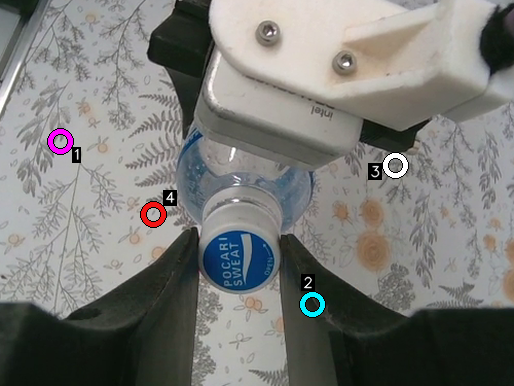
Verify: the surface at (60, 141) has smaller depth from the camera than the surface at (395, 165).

Yep.

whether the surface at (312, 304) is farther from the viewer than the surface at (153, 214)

Nope.

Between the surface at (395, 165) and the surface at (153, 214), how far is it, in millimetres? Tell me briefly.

Straight line: 278 mm.

